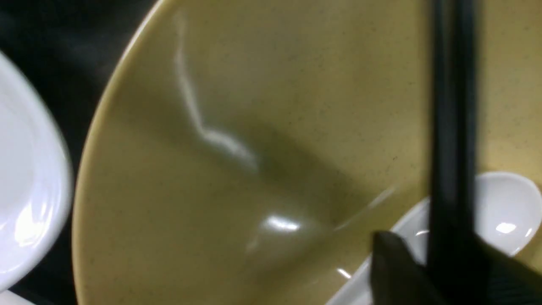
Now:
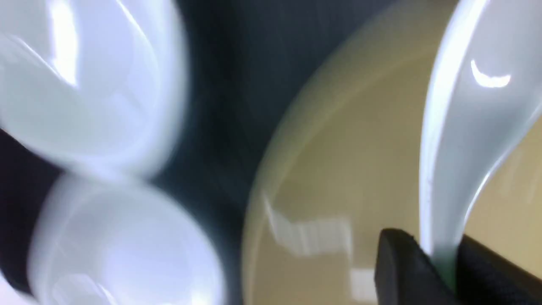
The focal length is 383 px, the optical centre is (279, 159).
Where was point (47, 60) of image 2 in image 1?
out of view
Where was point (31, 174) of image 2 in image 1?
out of view
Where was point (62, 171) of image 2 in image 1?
out of view
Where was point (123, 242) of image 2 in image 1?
out of view
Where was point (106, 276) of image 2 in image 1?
out of view
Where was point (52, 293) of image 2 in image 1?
out of view
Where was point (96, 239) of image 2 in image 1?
out of view
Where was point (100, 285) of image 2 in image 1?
out of view
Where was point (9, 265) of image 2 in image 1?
out of view
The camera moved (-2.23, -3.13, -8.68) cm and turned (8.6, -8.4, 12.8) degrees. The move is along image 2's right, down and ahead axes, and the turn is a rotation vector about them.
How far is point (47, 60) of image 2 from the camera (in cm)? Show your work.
In image 1: out of view, so can't triangulate
Depth by eye ≈ 26.0 cm
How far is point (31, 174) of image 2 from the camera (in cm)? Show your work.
In image 1: out of view, so can't triangulate
Depth by eye ≈ 28.8 cm
